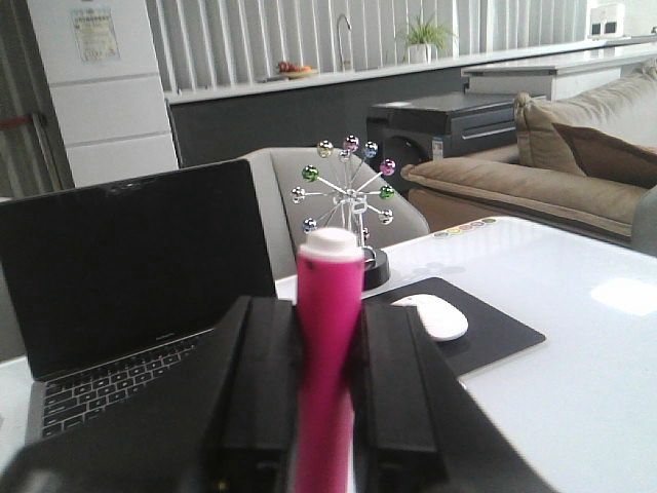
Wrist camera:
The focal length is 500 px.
> Identify whichever of the surface at (x=493, y=127) and the surface at (x=361, y=235) lies farther from the camera.
the surface at (x=493, y=127)
> What is the distance between the camera and the surface at (x=78, y=73)?
about 267.3 centimeters
> How far does the camera sit from the surface at (x=79, y=272)?
about 58.4 centimeters
